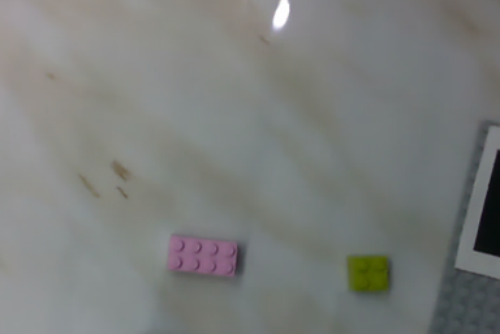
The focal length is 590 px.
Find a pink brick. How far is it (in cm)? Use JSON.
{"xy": [199, 256], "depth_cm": 27.5}
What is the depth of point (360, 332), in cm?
28.7
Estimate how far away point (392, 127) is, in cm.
28.8
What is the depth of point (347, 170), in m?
0.287
